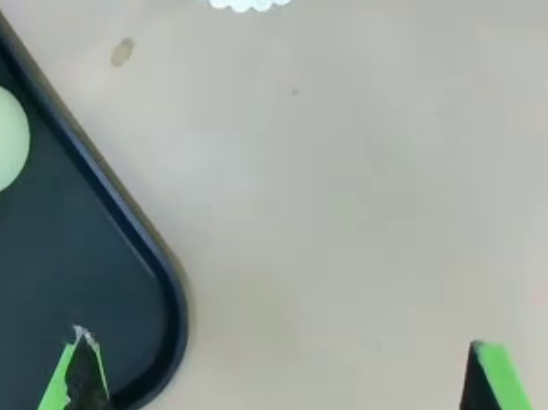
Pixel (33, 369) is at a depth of 35 cm.
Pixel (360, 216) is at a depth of 35 cm.
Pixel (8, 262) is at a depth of 35 cm.
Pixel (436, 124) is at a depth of 35 cm.
